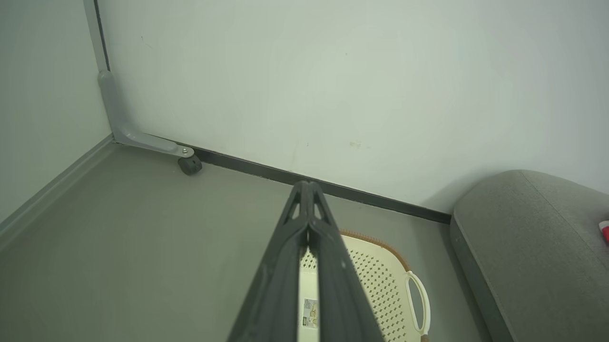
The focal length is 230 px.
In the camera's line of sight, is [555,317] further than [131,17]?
No

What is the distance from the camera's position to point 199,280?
1.596ft

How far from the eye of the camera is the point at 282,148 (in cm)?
68.0

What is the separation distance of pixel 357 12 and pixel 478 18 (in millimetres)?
244

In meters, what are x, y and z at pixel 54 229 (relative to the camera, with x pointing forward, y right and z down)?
(0.464, -0.550, 0.106)

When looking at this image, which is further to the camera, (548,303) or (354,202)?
(354,202)

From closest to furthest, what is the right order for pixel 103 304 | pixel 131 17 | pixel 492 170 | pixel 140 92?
1. pixel 103 304
2. pixel 131 17
3. pixel 140 92
4. pixel 492 170

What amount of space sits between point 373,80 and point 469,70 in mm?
212

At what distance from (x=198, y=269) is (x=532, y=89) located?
87.5 centimetres

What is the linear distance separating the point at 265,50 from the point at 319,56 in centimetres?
12.3

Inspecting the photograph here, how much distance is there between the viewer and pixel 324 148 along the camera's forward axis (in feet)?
2.197

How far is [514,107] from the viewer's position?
21.50 inches

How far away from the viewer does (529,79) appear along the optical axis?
1.642 feet

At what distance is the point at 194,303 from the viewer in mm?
454

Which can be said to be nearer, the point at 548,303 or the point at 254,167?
the point at 548,303

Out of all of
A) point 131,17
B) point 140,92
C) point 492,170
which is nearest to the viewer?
point 131,17

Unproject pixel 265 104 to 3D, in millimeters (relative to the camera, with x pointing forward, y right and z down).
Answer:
(594, -108, -199)

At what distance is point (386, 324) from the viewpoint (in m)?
0.471

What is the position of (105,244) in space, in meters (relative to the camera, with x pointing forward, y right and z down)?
(0.479, -0.439, 0.138)

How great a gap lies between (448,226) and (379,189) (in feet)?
1.046

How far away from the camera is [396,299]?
1.575ft

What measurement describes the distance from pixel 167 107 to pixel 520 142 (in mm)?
965

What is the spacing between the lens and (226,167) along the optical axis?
734 millimetres
